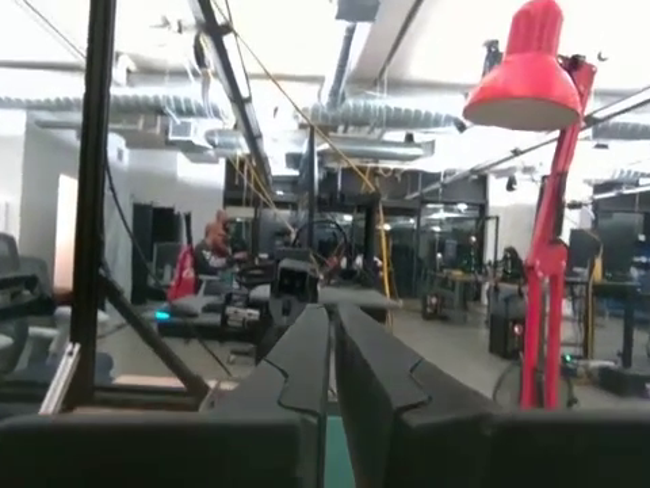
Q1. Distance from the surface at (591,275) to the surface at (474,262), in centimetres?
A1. Roughly 214.4 cm.

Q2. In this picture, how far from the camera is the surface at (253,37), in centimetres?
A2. Roughly 422.8 cm.

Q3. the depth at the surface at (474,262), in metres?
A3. Roughly 6.544 m.

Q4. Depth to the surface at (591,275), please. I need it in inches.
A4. Roughly 174.9 in.

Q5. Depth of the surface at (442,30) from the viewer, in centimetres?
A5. Roughly 425.0 cm.

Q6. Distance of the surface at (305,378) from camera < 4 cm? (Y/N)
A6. N.

